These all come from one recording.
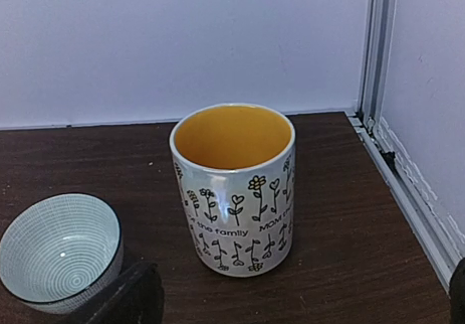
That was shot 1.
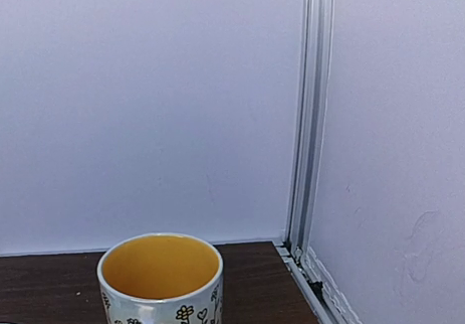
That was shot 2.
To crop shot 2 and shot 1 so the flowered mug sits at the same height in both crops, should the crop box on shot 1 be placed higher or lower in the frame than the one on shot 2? higher
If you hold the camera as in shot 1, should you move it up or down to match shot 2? up
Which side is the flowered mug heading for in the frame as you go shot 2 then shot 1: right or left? right
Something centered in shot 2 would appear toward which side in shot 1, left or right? right
